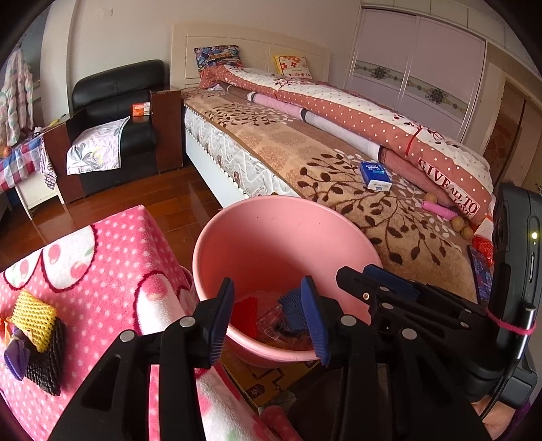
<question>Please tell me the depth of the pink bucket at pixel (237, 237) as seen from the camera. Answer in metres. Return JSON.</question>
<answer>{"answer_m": 0.304}</answer>
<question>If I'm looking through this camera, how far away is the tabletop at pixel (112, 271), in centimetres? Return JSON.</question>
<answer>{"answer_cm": 20.6}</answer>
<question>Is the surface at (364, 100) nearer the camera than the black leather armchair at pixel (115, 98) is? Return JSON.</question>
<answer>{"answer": true}</answer>
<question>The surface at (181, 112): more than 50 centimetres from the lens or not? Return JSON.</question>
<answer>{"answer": true}</answer>
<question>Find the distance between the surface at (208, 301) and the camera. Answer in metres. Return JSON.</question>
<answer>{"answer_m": 0.097}</answer>
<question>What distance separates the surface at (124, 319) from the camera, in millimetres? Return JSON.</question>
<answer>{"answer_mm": 172}</answer>
